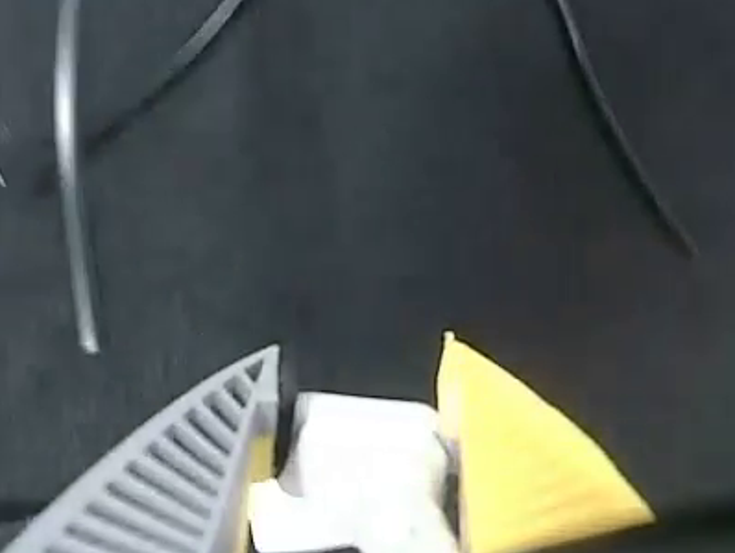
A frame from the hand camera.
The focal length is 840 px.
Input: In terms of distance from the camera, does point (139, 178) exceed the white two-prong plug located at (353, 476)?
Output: yep
